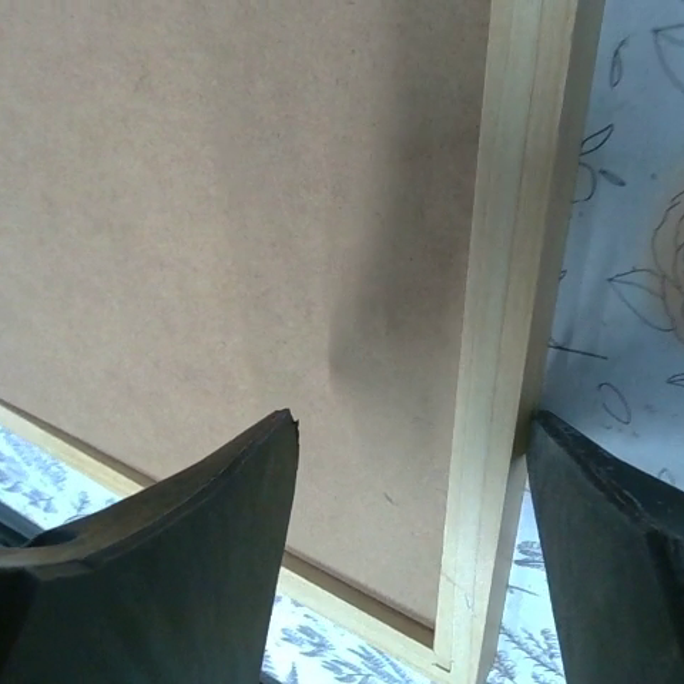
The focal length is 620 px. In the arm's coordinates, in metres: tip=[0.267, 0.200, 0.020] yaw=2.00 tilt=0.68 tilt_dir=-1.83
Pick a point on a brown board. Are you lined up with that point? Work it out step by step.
Brown board: pixel (137, 195)
Where the gripper would land if lowered vertically: (431, 405)
Offset right in the picture ≈ -0.100 m
Offset up in the picture ≈ 0.044 m
Picture right, in the arm's axes = (cos(yaw), sin(yaw)) = (cos(2.00), sin(2.00)) = (-0.416, 0.909)
Picture up, in the arm's axes = (-sin(yaw), cos(yaw)) = (-0.909, -0.416)
Move = offset right · picture right + offset up · picture up = -0.100 · (-0.416, 0.909) + 0.044 · (-0.909, -0.416) = (0.002, -0.109) m
New position = tip + move = (0.267, 0.200) + (0.002, -0.109) = (0.269, 0.091) m
Distance to move = √(0.002² + (-0.109)²) = 0.109 m
Lined up (within 0.02 m)? 0.109 ≥ 0.02, so no
